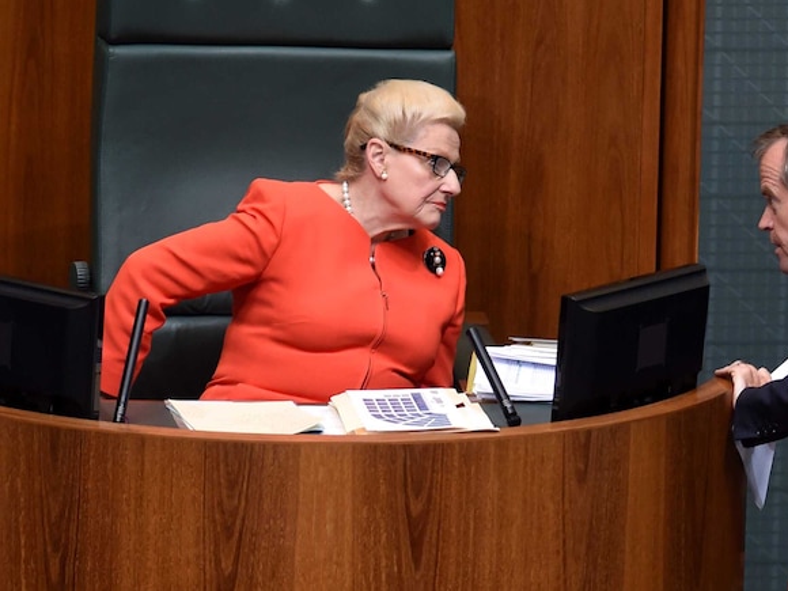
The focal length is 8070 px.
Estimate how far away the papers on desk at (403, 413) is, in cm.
1267.9
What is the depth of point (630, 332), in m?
12.71
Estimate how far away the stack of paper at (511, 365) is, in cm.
1295.6
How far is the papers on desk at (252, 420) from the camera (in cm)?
1264.1
